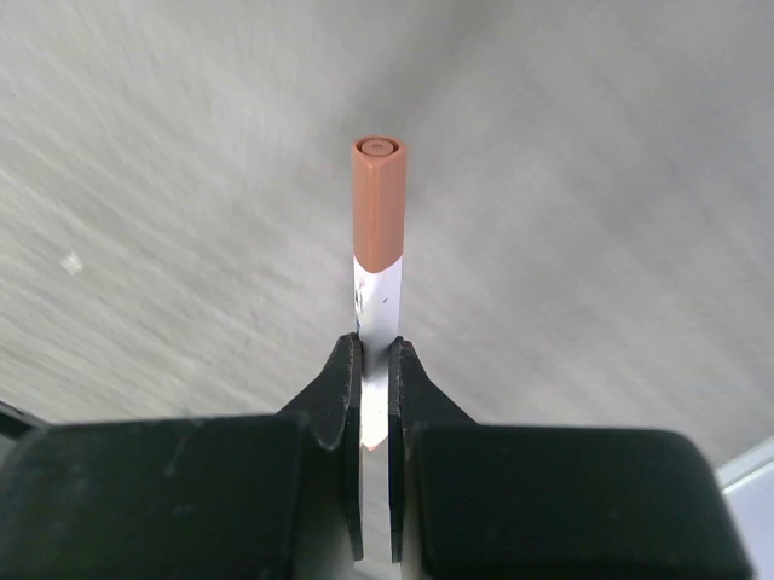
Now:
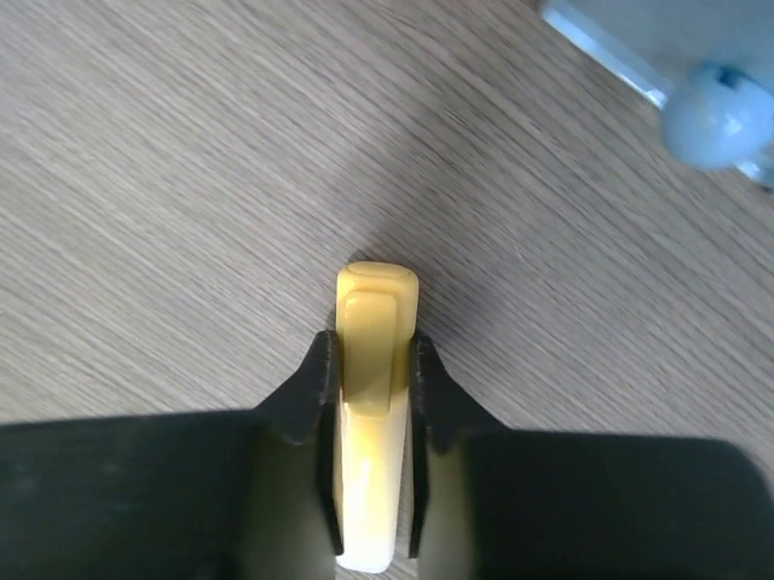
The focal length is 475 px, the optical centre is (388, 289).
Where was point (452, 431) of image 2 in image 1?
on the gripper
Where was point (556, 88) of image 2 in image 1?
out of view
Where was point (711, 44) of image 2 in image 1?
out of view
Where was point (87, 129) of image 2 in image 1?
out of view
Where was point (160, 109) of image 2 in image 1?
out of view
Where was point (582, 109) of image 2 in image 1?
out of view
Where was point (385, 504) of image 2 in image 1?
out of view
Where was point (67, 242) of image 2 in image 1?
out of view
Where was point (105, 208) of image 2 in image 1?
out of view
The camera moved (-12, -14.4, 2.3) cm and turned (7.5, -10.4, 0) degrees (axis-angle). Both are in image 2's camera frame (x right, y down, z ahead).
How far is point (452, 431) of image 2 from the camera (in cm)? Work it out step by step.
Match in image 1: it moves with the camera, so can't triangulate
Estimated depth ≈ 7.8 cm
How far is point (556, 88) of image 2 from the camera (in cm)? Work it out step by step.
Match in image 1: out of view, so can't triangulate
Estimated depth ≈ 12.1 cm
